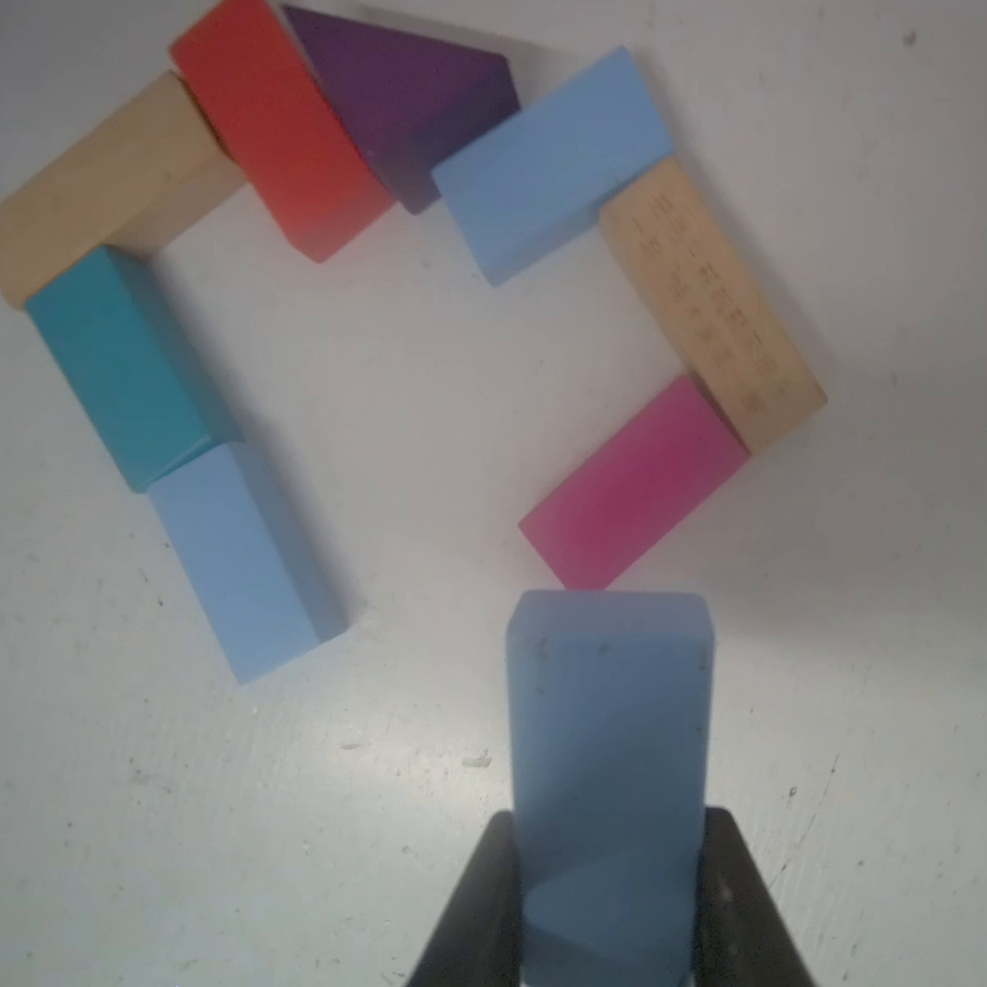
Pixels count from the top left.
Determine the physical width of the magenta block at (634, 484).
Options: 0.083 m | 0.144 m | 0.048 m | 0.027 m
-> 0.027 m
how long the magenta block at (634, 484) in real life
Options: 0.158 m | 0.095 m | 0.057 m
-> 0.057 m
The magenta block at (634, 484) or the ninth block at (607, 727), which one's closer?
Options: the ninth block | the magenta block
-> the ninth block
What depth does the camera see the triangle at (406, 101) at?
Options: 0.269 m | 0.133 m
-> 0.133 m
